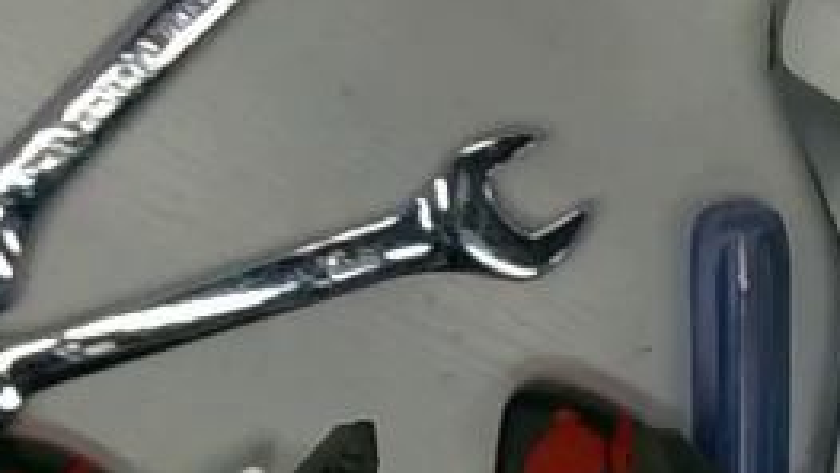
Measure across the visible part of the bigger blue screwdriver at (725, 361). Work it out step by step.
Actual span: about 1.9 cm
Edges: (691, 361), (790, 361)
Apparent span = 790 - 691 = 99 px
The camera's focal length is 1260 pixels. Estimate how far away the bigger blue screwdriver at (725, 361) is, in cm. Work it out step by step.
Distance = focal length * actual span / apparent span = 1260 * 1.9 / 99 = 24.2 cm
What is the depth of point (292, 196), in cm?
24.6
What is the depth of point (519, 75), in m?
0.237
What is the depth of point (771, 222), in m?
0.232
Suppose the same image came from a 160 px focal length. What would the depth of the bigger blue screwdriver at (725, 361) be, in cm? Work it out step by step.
Distance = focal length * actual span / apparent span = 160 * 1.9 / 99 = 3.1 cm
